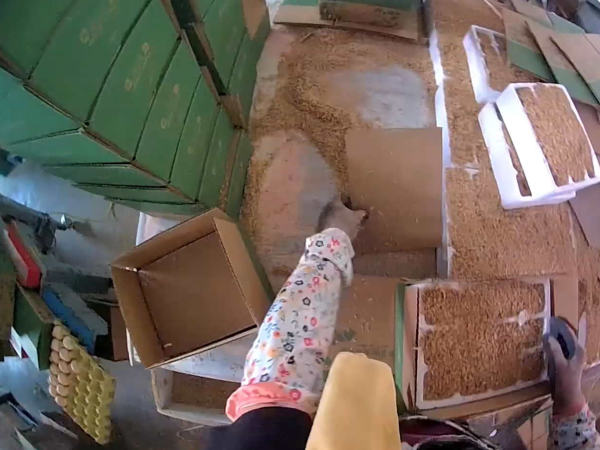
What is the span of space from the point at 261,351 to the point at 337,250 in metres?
0.19

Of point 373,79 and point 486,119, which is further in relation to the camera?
point 373,79

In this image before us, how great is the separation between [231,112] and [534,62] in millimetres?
745

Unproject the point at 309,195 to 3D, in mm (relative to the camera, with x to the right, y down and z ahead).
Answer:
(19, -62, 638)

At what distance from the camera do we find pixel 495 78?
0.51 metres

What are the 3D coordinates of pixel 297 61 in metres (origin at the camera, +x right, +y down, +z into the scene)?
(-0.028, -0.437, 0.716)

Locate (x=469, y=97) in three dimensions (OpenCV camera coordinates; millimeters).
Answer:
(394, -312, 580)

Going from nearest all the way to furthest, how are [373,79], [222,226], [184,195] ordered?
[184,195]
[222,226]
[373,79]

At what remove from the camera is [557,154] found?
0.38 metres

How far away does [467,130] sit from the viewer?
562 millimetres

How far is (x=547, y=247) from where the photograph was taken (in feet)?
1.61

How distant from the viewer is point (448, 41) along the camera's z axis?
62.8 centimetres

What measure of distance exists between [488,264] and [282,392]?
481mm

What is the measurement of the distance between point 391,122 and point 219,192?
16.63 inches

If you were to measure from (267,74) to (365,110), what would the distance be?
0.29m

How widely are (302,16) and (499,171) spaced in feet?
2.29

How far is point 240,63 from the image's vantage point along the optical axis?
0.56 metres

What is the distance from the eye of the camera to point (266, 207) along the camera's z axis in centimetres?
63.6

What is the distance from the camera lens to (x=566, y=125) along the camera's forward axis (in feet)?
1.27

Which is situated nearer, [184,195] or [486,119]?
[184,195]

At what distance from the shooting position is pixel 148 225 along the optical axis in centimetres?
66.3

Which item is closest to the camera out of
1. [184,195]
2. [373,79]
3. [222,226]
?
[184,195]
